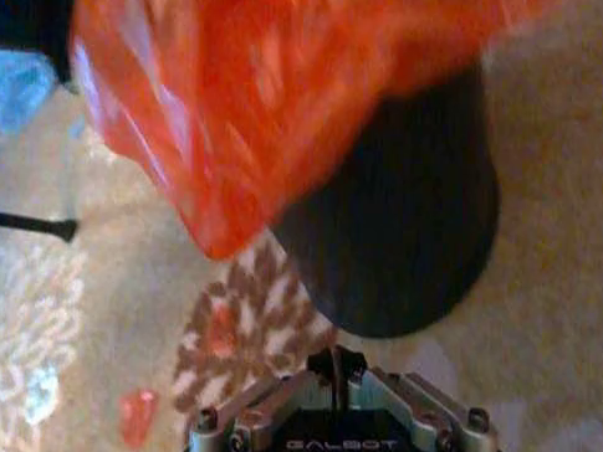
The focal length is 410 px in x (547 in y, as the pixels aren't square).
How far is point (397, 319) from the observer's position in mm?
368

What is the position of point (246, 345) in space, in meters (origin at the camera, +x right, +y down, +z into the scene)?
(-0.062, 0.103, 0.463)

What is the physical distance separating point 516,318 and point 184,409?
35.5 centimetres

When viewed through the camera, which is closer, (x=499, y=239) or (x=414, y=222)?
(x=414, y=222)

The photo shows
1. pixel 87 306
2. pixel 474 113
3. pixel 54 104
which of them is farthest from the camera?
pixel 54 104

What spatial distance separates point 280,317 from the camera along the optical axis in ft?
1.509

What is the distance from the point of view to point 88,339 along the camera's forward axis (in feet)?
1.917

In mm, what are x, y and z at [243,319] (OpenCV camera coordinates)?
(-69, 84, 481)

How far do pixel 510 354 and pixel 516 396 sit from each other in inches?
1.04

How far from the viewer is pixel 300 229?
0.319m

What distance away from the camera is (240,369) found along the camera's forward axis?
0.454m

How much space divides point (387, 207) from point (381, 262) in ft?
0.149

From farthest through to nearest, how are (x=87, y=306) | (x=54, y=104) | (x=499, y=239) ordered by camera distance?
(x=54, y=104), (x=87, y=306), (x=499, y=239)

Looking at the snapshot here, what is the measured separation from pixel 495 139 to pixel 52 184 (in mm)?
826

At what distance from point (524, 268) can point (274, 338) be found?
0.257 metres

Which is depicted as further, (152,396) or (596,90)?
(152,396)

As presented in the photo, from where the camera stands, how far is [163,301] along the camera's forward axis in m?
0.553

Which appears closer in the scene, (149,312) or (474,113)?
(474,113)

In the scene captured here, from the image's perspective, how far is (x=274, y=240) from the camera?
516 millimetres

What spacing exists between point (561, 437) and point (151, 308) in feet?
1.570

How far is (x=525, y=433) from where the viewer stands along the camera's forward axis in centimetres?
31.2

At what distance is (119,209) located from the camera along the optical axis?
689 mm

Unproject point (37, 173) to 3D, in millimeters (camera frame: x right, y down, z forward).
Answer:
(-575, -86, 888)
